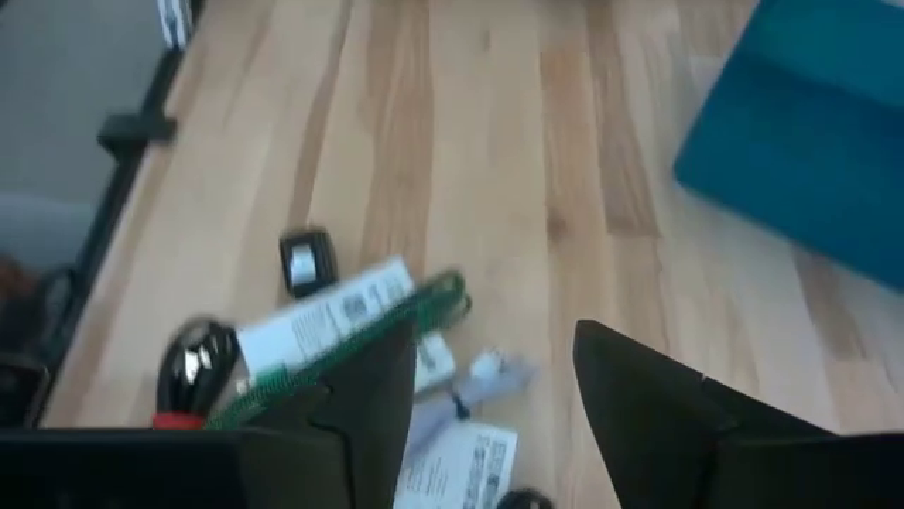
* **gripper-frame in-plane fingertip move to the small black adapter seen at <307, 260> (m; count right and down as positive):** [-0.104, 0.048]
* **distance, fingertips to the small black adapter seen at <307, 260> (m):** 0.208
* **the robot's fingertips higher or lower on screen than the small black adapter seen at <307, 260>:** lower
